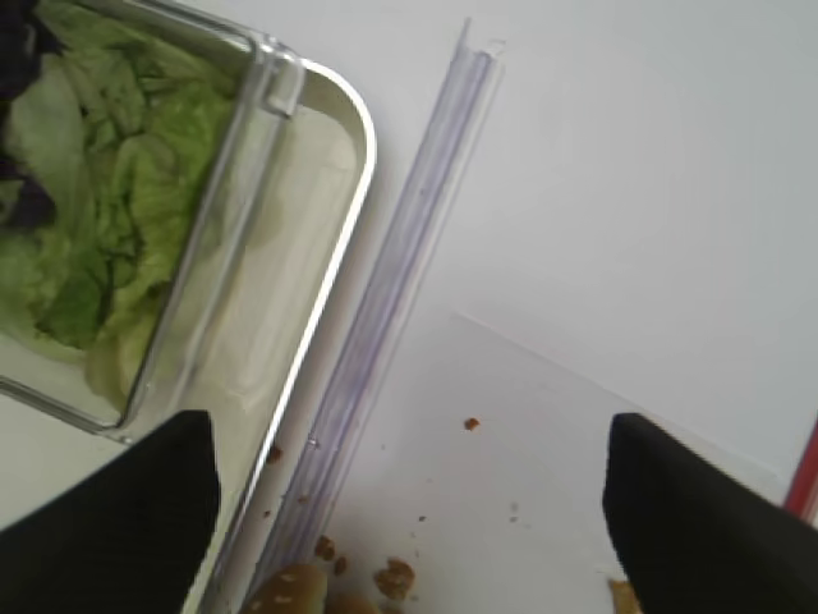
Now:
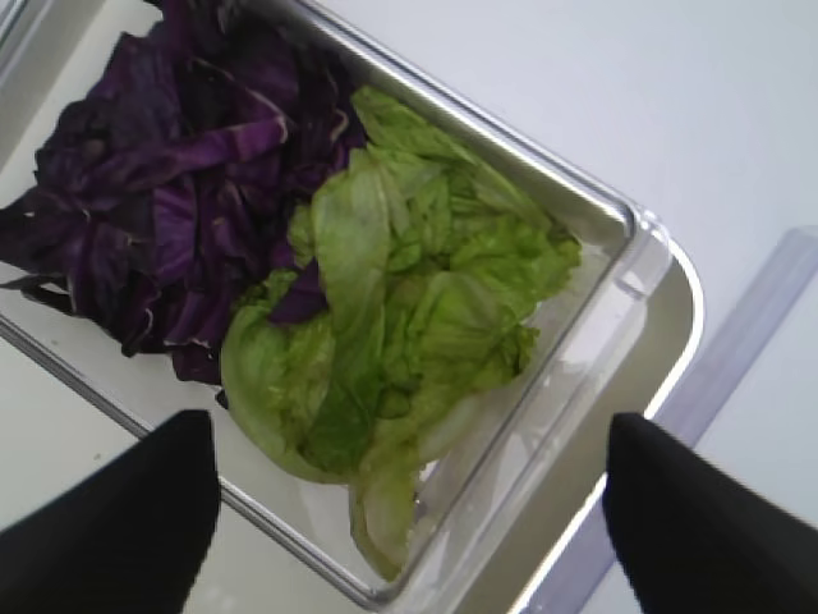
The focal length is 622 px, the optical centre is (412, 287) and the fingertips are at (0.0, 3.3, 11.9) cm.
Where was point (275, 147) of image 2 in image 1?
out of view
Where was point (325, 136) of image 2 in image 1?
[18, 49]
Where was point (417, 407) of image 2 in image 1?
[145, 271]
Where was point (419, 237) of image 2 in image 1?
[110, 116]
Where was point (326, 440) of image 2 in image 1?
[63, 315]
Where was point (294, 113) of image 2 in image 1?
out of view
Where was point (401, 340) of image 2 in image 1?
[108, 210]
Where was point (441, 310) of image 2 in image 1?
[138, 174]
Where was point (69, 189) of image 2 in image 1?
out of view
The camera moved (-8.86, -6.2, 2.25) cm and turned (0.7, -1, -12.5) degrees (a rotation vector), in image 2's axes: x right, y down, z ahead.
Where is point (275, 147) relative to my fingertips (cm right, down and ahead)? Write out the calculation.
Match in image 1: out of view, so can't triangulate
Depth ~ 21.1 cm
Right of the camera = (x - centre x) * depth / focal length = (275 - 412) * 21.1 / 622 = -4.6 cm
Down from the camera = (y - centre y) * depth / focal length = (147 - 287) * 21.1 / 622 = -4.7 cm
Offset = (right, down, depth) - fingertips = (-4.6, -4.7, 21.1) - (0.0, 3.3, 11.9) = (-4.6, -8.0, 9.2) cm
Between the fingers? no
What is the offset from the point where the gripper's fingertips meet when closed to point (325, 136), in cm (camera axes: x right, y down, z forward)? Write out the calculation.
Match in image 1: (18, 49)
Lens distortion: small
Without the rotation = (18, 49) rotated by (-0.7, 1, 12.5) degrees = (94, -17)
Parallax in x = 94 - 325 = -231 px
Pixels from centre = 94 - 412 = -318 px
Depth = (focal length * move right - pixels from centre * move ahead) / parallax = (622 * (-8.86) - (-318) * 2.25) / (-231) = (-5510.92 - (-715.5)) / (-231) = -4795.42 / (-231) = 20.8 cm
Right of the camera = (x - centre x) * depth / focal length = (325 - 412) * 20.8 / 622 = -2.9 cm
Down from the camera = (y - centre y) * depth / focal length = (136 - 287) * 20.8 / 622 = -5.0 cm
Offset = (right, down, depth) - fingertips = (-2.9, -5.0, 20.8) - (0.0, 3.3, 11.9) = (-2.9, -8.3, 8.9) cm
Between the fingers? no
